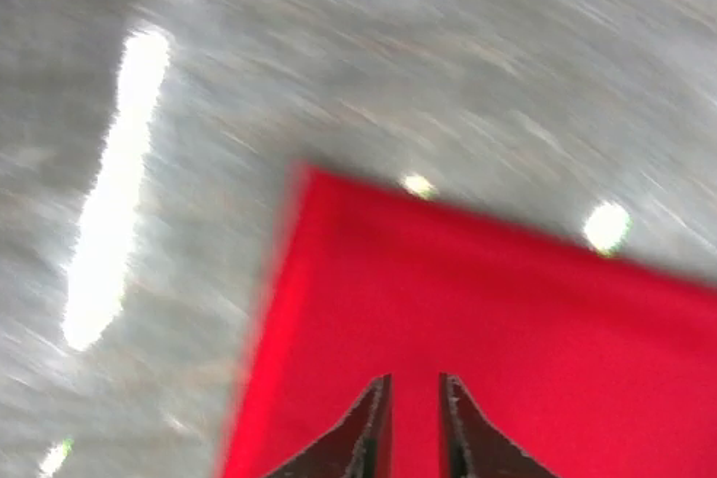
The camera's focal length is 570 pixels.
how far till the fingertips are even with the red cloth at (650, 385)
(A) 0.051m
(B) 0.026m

(A)

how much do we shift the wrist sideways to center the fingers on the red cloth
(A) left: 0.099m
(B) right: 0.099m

(B)

